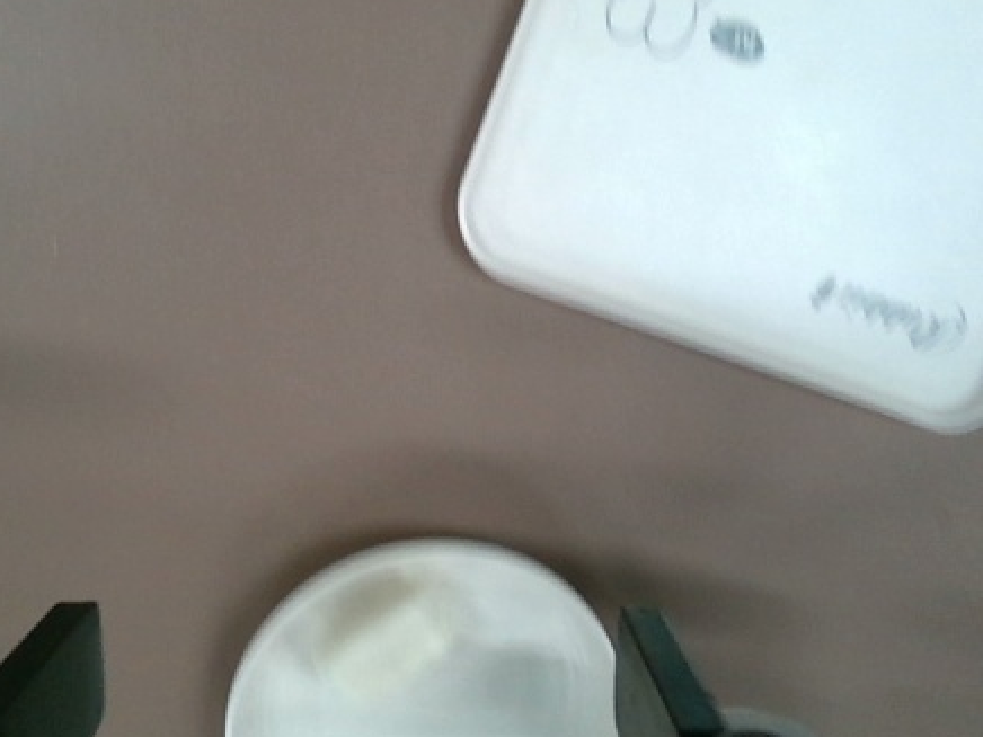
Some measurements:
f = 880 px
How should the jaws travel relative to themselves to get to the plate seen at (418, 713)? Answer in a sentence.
In gripper coordinates, the offset from the fingertips to the plate seen at (418, 713) is 0.013 metres right, 0.158 metres down and 0.266 metres forward.
